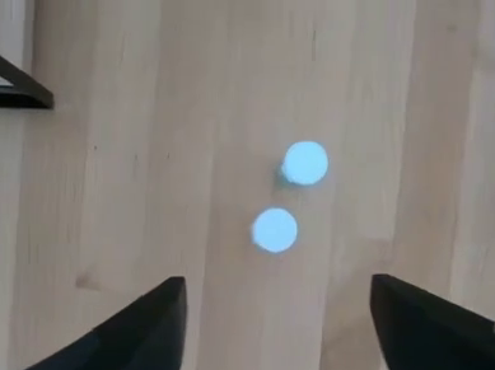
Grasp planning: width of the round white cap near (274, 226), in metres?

about 0.027 m

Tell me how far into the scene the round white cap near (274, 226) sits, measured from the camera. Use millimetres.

about 248 mm

